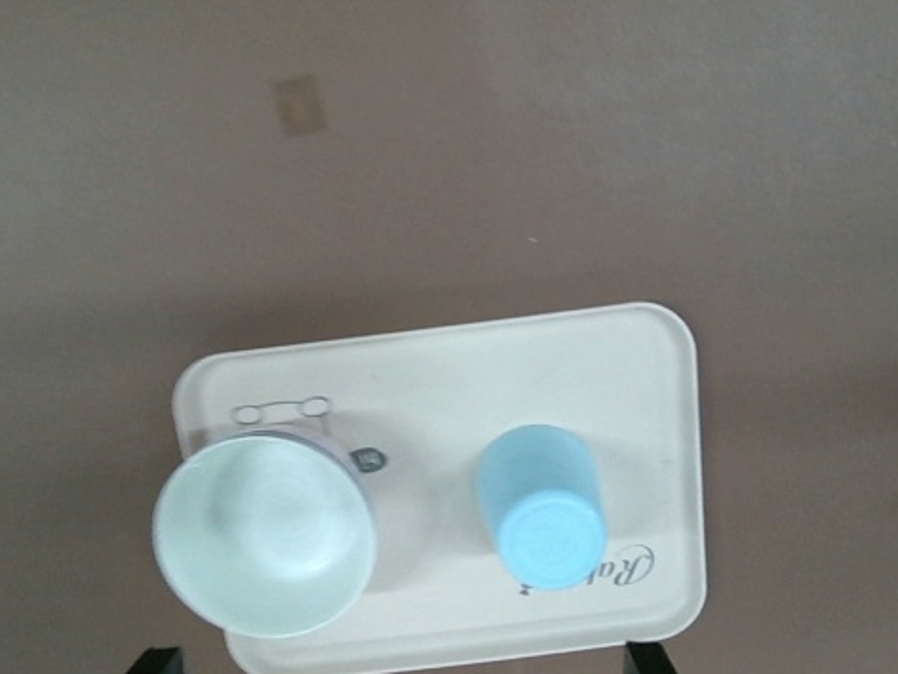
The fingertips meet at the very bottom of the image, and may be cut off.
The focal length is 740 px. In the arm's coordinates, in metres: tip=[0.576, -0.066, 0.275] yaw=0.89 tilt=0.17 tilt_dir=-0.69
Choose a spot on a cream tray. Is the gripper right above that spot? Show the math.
Cream tray: at (411, 372)
Going straight down, the gripper lands at: (437, 362)
Error right in the picture ≈ -0.015 m
Error up in the picture ≈ -0.006 m
Picture right, in the arm's axes = (cos(yaw), sin(yaw)) = (cos(0.89), sin(0.89)) = (0.629, 0.777)
Picture up, in the arm's axes = (-sin(yaw), cos(yaw)) = (-0.777, 0.629)
Move = error right × picture right + error up × picture up = -0.015 × (0.629, 0.777) + (-0.006) × (-0.777, 0.629) = (-0.005, -0.015) m
Target = tip + move = (0.576, -0.066) + (-0.005, -0.015) = (0.571, -0.081) m
Length of the move = √((-0.005)² + (-0.015)²) = 0.016 m
Lined up (within 0.02 m)? 0.016 < 0.02, so yes
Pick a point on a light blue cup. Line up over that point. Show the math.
Light blue cup: at (541, 505)
Going straight down, the gripper lands at: (437, 362)
Error right in the picture ≈ 0.053 m
Error up in the picture ≈ -0.052 m
Picture right, in the arm's axes = (cos(yaw), sin(yaw)) = (cos(0.89), sin(0.89)) = (0.629, 0.777)
Picture up, in the arm's axes = (-sin(yaw), cos(yaw)) = (-0.777, 0.629)
Move = error right × picture right + error up × picture up = 0.053 × (0.629, 0.777) + (-0.052) × (-0.777, 0.629) = (0.074, 0.008) m
Target = tip + move = (0.576, -0.066) + (0.074, 0.008) = (0.650, -0.058) m
Length of the move = √(0.074² + 0.008²) = 0.074 m
Lined up already (within 0.02 m)? 0.074 ≥ 0.02, so no
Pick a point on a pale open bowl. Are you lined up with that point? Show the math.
Pale open bowl: at (263, 535)
Going straight down, the gripper lands at: (437, 362)
Error right in the picture ≈ -0.106 m
Error up in the picture ≈ -0.100 m
Picture right, in the arm's axes = (cos(yaw), sin(yaw)) = (cos(0.89), sin(0.89)) = (0.629, 0.777)
Picture up, in the arm's axes = (-sin(yaw), cos(yaw)) = (-0.777, 0.629)
Move = error right × picture right + error up × picture up = -0.106 × (0.629, 0.777) + (-0.100) × (-0.777, 0.629) = (0.011, -0.145) m
Target = tip + move = (0.576, -0.066) + (0.011, -0.145) = (0.587, -0.211) m
Length of the move = √(0.011² + (-0.145)²) = 0.145 m
Lined up (within 0.02 m)? 0.145 ≥ 0.02, so no
